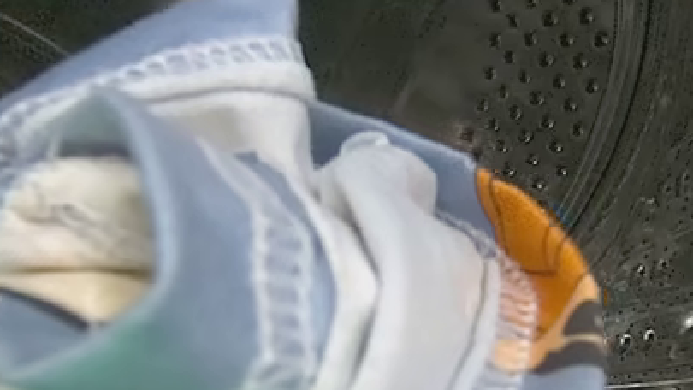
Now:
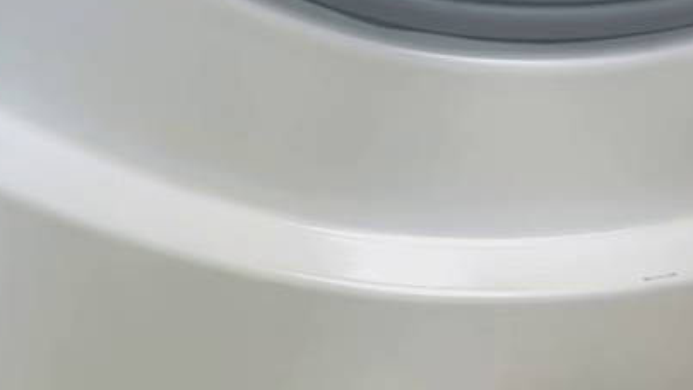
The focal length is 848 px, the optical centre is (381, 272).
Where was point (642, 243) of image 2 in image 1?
out of view
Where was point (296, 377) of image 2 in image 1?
out of view
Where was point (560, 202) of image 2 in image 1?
out of view
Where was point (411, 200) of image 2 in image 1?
out of view
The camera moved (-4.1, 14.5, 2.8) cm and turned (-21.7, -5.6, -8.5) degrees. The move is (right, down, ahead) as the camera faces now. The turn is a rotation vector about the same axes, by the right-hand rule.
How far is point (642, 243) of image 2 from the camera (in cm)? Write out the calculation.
Match in image 1: out of view, so can't triangulate
Estimated depth ≈ 26.2 cm
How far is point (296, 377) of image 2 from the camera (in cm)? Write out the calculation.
Match in image 1: out of view, so can't triangulate
Estimated depth ≈ 28.7 cm
